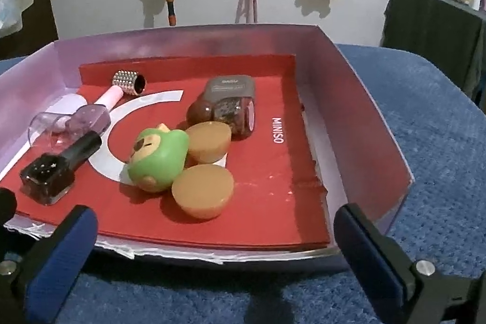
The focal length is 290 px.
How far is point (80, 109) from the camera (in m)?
0.253
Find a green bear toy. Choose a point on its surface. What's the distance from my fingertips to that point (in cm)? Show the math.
Where the fingertips would meet: pixel (217, 204), depth ≈ 12.9 cm
Green bear toy: pixel (160, 151), depth ≈ 17.4 cm
Ahead = object depth - fingertip depth = 17.4 - 12.9 = 4.5 cm
Right of the fingertips ≈ -3.4 cm
Down from the fingertips ≈ -2.0 cm
Total distance = sqrt(ahead^2 + right^2 + down^2) = sqrt(4.5^2 + (-3.4)^2 + (-2.0)^2) = 6.0 cm
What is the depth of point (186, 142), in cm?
19.0
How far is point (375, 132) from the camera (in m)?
0.133
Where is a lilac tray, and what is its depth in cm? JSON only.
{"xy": [363, 168], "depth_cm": 14.5}
